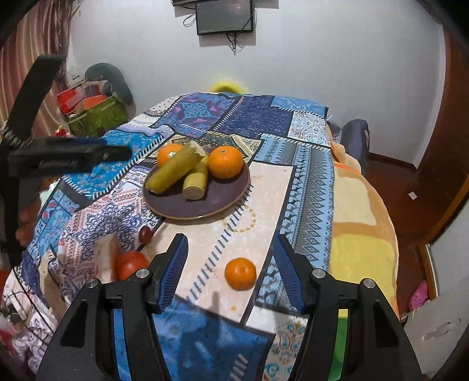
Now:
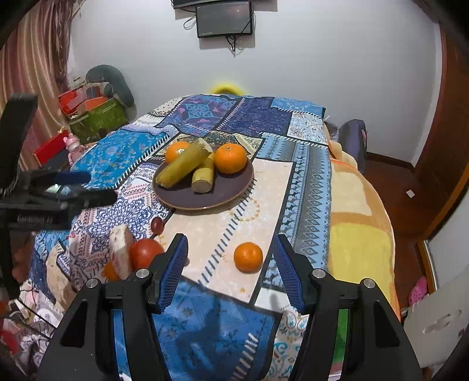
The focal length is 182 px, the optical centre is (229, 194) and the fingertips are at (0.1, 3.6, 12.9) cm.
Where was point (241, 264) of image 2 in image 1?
[232, 281]
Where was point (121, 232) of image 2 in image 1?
[105, 245]
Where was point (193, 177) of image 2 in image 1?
[184, 183]
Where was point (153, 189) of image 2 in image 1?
[143, 195]
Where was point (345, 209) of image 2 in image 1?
[348, 218]
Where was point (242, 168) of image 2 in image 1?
[237, 173]
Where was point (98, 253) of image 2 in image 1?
[86, 262]
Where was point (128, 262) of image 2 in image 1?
[112, 276]
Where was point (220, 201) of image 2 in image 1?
[212, 210]
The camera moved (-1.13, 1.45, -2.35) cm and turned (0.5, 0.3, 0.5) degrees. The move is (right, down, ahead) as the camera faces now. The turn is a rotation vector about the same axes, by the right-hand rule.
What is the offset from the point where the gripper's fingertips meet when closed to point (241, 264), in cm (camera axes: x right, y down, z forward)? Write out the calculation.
Match in image 1: (232, 281)
Lens distortion: too large to triangulate
Estimated depth ≈ 21.0 cm
Right of the camera ≈ 1.5 cm
Down from the camera ≈ 8.5 cm
Offset = (right, down, depth) - fingertips = (1.5, 8.5, 21.0) - (0.1, 3.6, 12.9) = (1.4, 4.9, 8.1) cm
If I closed now, would that point be between the fingertips? no
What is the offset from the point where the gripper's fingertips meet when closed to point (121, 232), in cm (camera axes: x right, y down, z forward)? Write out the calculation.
Match in image 1: (105, 245)
Lens distortion: too large to triangulate
Estimated depth ≈ 19.2 cm
Right of the camera ≈ -13.3 cm
Down from the camera ≈ 4.8 cm
Offset = (right, down, depth) - fingertips = (-13.3, 4.8, 19.2) - (0.1, 3.6, 12.9) = (-13.4, 1.2, 6.3) cm
If I closed now, would that point be between the fingertips? no
